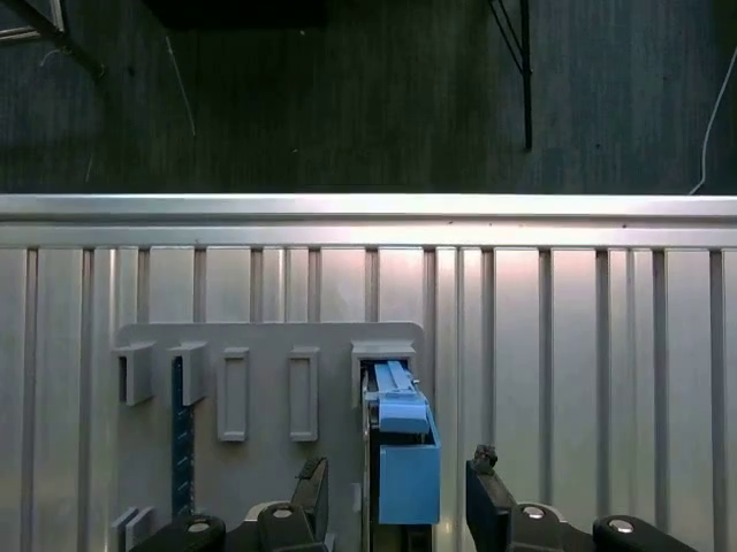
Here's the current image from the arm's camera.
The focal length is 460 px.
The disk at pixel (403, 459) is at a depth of 15.3 cm.
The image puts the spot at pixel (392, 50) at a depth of 115.1 cm.
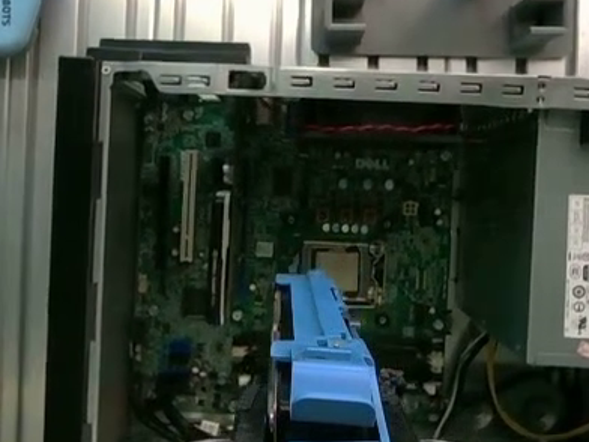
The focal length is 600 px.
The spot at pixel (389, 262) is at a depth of 46.7 cm.
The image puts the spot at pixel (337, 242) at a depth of 46.4 cm.
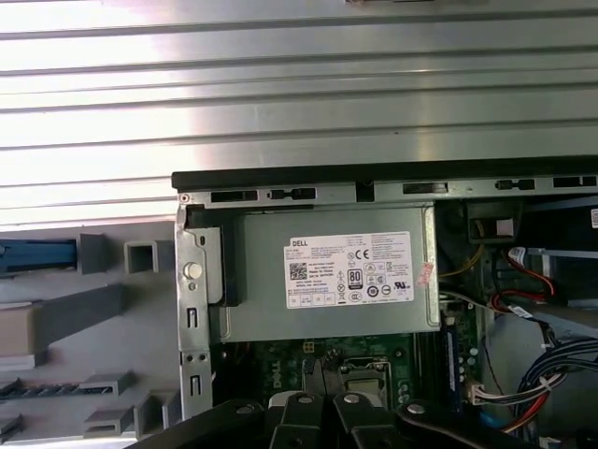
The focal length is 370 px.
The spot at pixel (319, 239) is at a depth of 22.3 cm.
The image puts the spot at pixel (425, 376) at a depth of 35.7 cm.
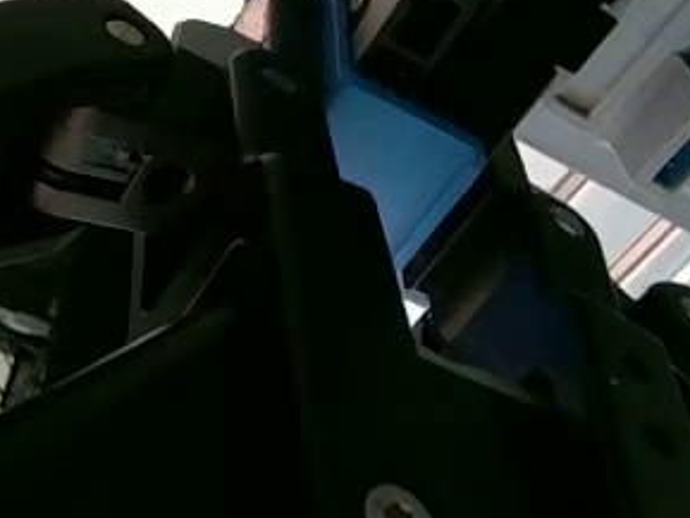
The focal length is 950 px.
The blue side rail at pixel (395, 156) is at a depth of 12.0 cm.
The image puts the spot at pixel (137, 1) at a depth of 27.0 cm.
